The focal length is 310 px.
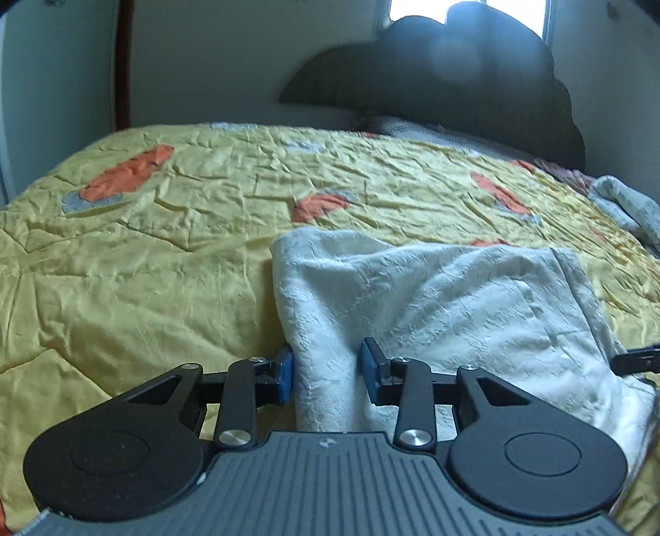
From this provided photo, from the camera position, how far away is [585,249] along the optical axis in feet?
1.181

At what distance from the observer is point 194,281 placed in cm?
18.9

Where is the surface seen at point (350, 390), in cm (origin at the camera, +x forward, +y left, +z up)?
(12.8, -1.0, -4.8)

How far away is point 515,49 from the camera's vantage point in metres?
1.048

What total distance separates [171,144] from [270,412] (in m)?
0.475

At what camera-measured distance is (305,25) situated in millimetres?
971

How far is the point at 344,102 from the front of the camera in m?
1.192

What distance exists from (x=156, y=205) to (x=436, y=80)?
140.9 cm

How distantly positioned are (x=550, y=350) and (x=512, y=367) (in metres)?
0.039

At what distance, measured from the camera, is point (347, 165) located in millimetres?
424

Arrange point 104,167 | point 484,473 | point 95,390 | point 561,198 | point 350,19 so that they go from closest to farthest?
point 484,473 < point 95,390 < point 104,167 < point 561,198 < point 350,19

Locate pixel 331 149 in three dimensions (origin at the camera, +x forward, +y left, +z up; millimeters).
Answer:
(499, -9, 225)

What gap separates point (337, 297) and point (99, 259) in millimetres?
185

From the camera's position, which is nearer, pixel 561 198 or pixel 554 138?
pixel 561 198

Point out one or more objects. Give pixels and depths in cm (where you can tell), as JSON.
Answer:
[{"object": "crumpled pale cloth", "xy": [627, 205]}, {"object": "dark headboard", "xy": [453, 74], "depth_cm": 113.6}, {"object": "yellow bedspread", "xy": [143, 280], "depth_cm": 18.1}]

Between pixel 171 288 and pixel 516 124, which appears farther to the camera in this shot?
pixel 516 124

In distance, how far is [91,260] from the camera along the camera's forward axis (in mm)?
187

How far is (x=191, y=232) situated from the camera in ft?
0.770
